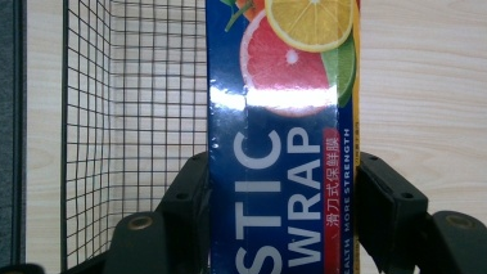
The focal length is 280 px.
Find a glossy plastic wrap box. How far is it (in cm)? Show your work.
Location: (282, 193)
Endpoints: (208, 154), (359, 154)
Apparent size = 359 - 208 = 151 px
Actual size ~ 4.0 cm
Distance from the camera = focal length * actual size / apparent size = 280 * 4.0 / 151 = 7.4 cm
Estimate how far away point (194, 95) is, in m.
0.27
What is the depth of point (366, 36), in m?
0.29
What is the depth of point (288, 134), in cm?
7.2
